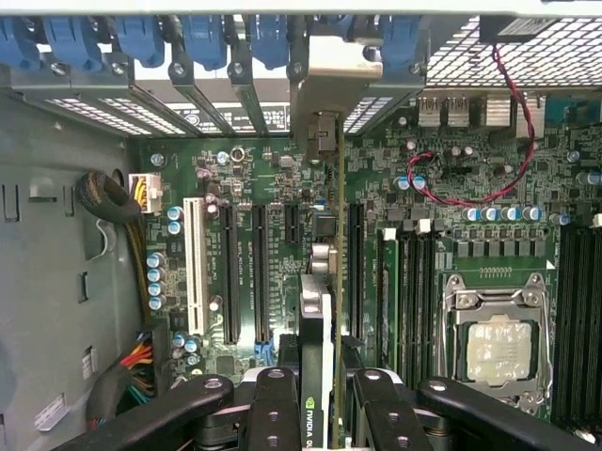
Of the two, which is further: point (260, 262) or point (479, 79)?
point (260, 262)

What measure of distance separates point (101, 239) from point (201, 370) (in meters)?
0.110

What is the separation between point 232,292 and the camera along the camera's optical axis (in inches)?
9.45

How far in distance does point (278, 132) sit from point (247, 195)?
1.74 inches

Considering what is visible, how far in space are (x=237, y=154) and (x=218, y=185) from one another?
0.91 inches

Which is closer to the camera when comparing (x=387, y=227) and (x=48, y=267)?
(x=48, y=267)

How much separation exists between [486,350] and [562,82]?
168 mm

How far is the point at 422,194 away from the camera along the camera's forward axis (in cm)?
24.0

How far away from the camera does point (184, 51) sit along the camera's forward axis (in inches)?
4.85

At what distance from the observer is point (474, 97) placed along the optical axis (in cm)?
21.4

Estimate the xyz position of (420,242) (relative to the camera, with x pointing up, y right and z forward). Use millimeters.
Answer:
(-8, 78, 240)

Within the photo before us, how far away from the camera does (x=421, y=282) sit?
245 mm

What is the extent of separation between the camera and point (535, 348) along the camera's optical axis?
0.247 metres

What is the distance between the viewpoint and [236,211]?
0.238 meters

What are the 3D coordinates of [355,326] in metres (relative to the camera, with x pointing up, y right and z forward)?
(-0.064, 0.036, 0.245)

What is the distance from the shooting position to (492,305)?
244 mm

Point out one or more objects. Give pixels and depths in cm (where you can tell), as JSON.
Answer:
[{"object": "gpu", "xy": [323, 310]}, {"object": "CPU socket", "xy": [494, 343], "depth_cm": 24.4}]

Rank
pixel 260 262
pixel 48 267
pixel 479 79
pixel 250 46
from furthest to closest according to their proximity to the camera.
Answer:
pixel 260 262 → pixel 479 79 → pixel 48 267 → pixel 250 46
